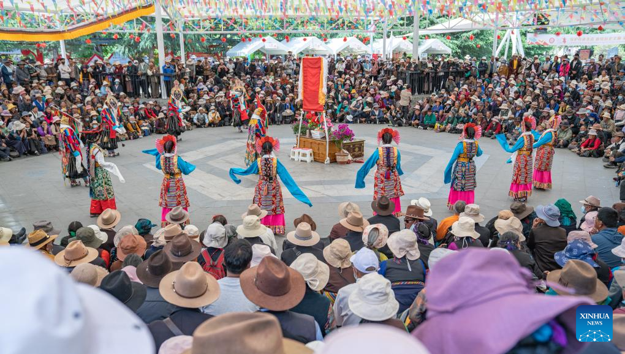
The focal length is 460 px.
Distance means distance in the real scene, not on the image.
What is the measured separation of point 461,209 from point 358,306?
3.28 metres

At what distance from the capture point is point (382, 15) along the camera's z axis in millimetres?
19797

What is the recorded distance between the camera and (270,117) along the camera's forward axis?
16.9m

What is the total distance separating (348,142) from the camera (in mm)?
10961

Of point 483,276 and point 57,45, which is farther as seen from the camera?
point 57,45

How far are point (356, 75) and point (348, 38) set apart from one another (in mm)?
8026

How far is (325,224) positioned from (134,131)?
921cm

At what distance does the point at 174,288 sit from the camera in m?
2.67

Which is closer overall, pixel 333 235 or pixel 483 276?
pixel 483 276

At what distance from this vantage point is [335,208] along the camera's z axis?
310 inches

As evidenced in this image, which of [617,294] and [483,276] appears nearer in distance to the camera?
[483,276]

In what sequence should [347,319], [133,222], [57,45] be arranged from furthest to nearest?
1. [57,45]
2. [133,222]
3. [347,319]

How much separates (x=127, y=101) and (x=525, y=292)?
15.7 meters

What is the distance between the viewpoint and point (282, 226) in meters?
6.86

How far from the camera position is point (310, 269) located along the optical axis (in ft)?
9.84

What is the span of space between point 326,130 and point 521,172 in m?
4.22

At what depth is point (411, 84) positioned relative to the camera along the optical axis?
18344 mm

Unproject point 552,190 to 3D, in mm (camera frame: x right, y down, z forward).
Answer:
(4578, 263, 8695)

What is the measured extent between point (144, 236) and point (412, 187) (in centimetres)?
554

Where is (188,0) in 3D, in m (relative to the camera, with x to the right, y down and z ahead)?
(-4.66, -6.64, 17.12)

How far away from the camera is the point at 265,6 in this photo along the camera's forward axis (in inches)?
727

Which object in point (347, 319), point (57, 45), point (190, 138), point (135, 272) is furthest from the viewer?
point (57, 45)

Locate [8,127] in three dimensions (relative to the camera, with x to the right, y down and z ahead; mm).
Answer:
(-7772, -1263, 11664)
